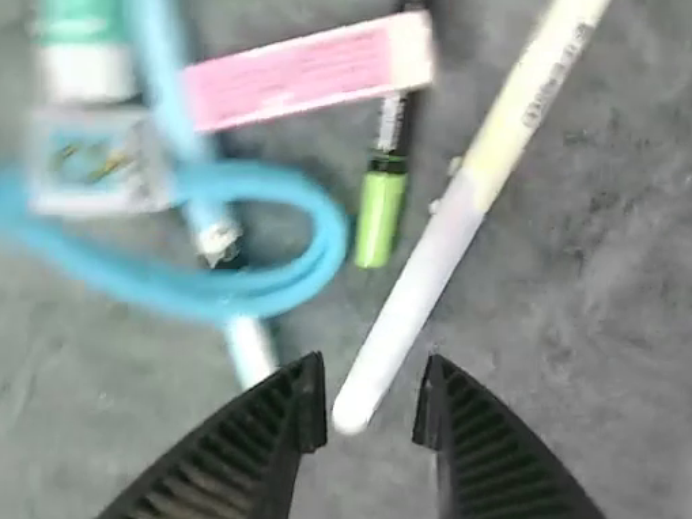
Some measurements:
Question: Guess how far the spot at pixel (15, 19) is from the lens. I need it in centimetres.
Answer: About 16.3 centimetres from the camera.

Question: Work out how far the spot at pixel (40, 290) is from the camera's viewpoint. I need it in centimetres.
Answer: About 18.0 centimetres from the camera.

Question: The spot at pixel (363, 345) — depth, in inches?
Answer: Depth: 7.1 inches.

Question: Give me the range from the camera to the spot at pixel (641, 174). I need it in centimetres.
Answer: Depth: 16.6 centimetres.

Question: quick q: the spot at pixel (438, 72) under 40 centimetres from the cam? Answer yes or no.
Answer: Yes.

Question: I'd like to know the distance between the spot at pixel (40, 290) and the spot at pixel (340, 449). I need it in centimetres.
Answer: Around 9.9 centimetres, point to point.

